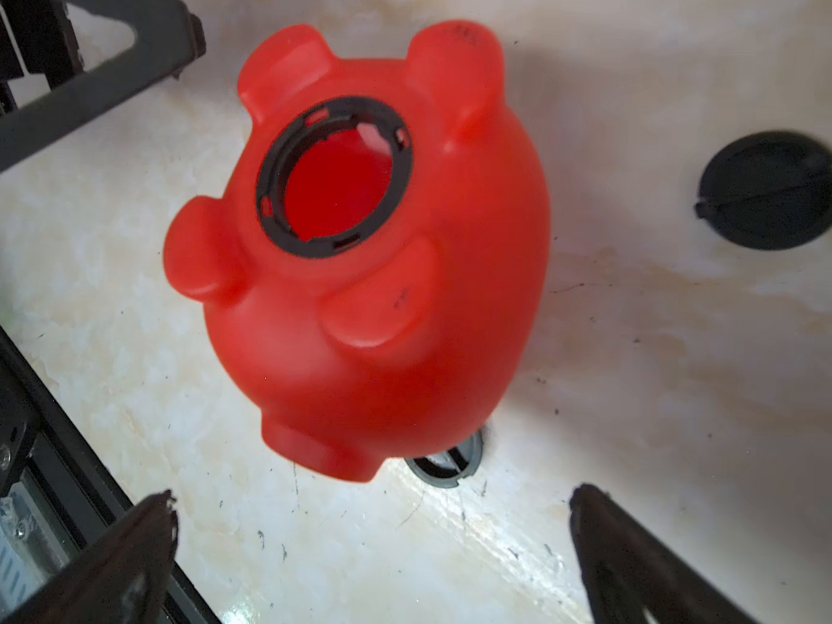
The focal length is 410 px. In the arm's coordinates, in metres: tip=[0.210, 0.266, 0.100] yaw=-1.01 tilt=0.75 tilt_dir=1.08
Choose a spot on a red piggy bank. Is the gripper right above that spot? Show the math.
Red piggy bank: pixel (364, 261)
Spot straight below the gripper: (461, 443)
Gap right in the picture ≈ 0.004 m
Gap up in the picture ≈ 0.053 m
Picture right, in the arm's axes = (cos(yaw), sin(yaw)) = (cos(-1.01), sin(-1.01)) = (0.532, -0.847)
Picture up, in the arm's axes = (-sin(yaw), cos(yaw)) = (0.847, 0.532)
Move = gap right × picture right + gap up × picture up = 0.004 × (0.532, -0.847) + 0.053 × (0.847, 0.532) = (0.047, 0.025) m
New position = tip + move = (0.210, 0.266) + (0.047, 0.025) = (0.257, 0.291) m
Distance to move = √(0.047² + 0.025²) = 0.053 m
Lined up (within 0.02 m)? 0.053 ≥ 0.02, so no
